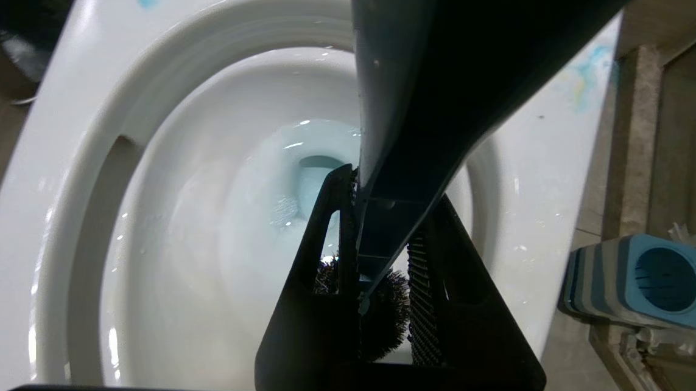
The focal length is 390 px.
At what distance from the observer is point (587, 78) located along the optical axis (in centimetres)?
28.5

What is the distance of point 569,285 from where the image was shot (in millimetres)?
598

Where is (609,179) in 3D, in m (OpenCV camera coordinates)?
(0.445, -0.027, 0.667)

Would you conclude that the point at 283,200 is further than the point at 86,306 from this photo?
Yes

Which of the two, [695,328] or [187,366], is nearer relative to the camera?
[187,366]

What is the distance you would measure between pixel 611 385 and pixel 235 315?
60.8 centimetres

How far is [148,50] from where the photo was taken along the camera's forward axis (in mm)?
281

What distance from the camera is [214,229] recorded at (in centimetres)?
39.1

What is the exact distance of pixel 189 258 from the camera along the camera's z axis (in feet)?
1.218

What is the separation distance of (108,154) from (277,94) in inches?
6.44

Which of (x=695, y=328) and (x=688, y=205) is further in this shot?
(x=688, y=205)

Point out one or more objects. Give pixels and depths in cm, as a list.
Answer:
- brush holder (644, 284): 50.7 cm

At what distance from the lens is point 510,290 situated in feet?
0.840

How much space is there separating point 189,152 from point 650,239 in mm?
562

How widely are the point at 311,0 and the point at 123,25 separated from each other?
0.141m

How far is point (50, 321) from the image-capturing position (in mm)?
238

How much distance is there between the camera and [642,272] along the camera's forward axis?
510 mm

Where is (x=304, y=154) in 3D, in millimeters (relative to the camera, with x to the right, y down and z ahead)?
(-51, -49, 457)
